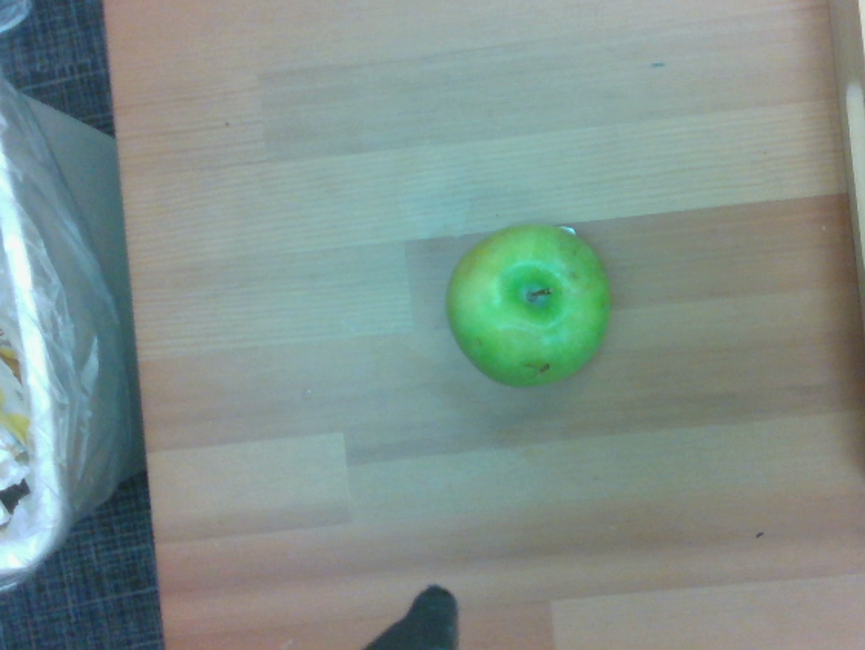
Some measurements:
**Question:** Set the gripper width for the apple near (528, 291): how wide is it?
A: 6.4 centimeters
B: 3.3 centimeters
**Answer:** A

